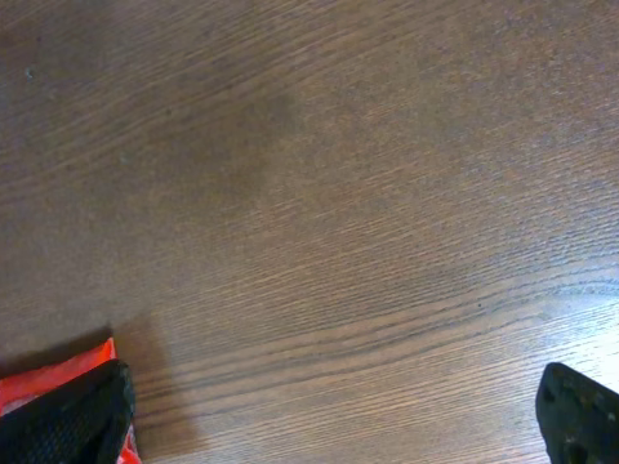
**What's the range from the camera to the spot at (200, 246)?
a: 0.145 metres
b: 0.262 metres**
b: 0.262 metres

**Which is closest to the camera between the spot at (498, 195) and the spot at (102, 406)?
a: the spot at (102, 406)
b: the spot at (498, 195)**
a: the spot at (102, 406)

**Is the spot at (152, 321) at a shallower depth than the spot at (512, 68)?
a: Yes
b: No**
b: No

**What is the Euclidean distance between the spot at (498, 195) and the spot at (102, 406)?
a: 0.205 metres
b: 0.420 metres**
a: 0.205 metres

